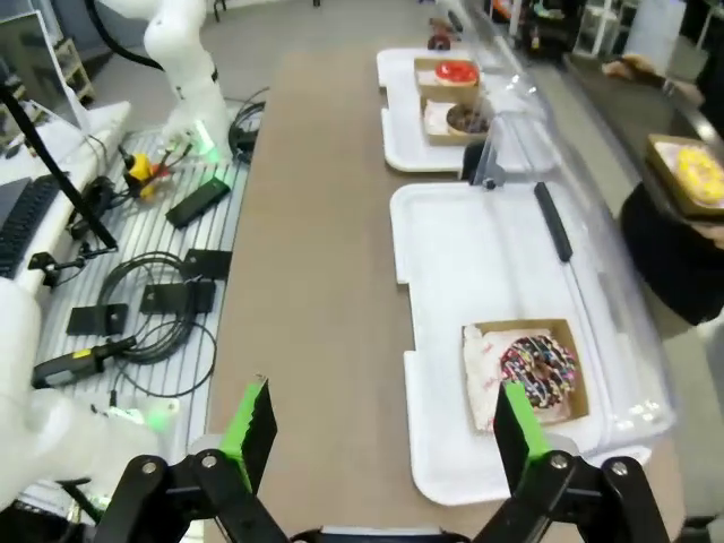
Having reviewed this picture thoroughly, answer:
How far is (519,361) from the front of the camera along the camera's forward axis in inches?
17.36

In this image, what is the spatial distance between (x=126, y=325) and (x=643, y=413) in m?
0.808

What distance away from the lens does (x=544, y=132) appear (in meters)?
0.443

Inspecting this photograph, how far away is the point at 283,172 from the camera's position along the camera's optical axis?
69.3cm

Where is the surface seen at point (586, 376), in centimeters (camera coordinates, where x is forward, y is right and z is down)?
(44.8, 27.6, 11.8)

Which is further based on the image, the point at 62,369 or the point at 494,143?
the point at 62,369

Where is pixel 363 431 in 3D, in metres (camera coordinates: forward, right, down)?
(0.448, 0.001, 0.172)

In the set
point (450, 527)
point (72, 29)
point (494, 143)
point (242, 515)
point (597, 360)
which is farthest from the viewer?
point (72, 29)

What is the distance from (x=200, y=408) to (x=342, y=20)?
10.975ft

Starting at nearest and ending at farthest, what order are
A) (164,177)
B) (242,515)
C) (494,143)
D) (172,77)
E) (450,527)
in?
(242,515)
(450,527)
(494,143)
(172,77)
(164,177)

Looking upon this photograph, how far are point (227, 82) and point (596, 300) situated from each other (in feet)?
9.153

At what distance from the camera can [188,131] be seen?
898mm

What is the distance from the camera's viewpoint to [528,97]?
520 mm

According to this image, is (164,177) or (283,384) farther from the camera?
(164,177)

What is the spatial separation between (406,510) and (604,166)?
87.14 inches

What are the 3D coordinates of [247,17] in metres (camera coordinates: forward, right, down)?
(3.197, -1.081, -2.458)

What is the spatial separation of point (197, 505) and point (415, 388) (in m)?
0.379

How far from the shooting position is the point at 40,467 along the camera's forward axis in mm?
301

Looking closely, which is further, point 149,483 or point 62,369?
point 62,369

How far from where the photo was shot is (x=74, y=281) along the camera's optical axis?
2.501ft

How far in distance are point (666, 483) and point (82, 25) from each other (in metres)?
4.873

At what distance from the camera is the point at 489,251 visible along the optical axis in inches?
22.40

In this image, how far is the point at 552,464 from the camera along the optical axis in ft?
0.288
